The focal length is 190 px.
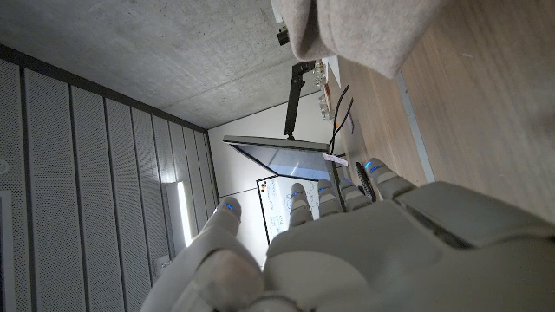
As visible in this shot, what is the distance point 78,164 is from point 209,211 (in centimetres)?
126.4

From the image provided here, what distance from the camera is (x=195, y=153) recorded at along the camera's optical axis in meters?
2.176

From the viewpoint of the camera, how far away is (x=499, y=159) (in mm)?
134

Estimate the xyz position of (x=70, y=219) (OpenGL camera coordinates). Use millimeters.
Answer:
(-1124, -270, -1040)

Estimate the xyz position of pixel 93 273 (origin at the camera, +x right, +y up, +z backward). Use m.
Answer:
(-1.049, -0.562, -1.088)

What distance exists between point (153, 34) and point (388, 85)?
132.2cm

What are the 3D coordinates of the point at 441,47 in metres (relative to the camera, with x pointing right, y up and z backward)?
(0.141, 0.094, -0.166)

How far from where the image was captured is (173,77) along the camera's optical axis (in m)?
1.459

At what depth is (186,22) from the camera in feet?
3.561

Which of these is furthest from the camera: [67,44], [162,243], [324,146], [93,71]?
[162,243]

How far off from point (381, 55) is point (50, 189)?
4.962 feet

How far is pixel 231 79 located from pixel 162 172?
0.972 m

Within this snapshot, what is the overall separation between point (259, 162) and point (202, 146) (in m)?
1.631

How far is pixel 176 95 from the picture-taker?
1669 millimetres

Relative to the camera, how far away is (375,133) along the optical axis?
1.372ft

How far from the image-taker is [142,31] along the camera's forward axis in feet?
3.482

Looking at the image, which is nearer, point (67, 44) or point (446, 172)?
point (446, 172)

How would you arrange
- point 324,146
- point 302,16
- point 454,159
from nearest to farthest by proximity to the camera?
point 302,16 → point 454,159 → point 324,146

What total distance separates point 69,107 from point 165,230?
982 millimetres

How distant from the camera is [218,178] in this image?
244.7 centimetres

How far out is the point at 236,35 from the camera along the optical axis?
1.255 meters

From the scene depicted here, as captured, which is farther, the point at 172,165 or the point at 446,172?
the point at 172,165
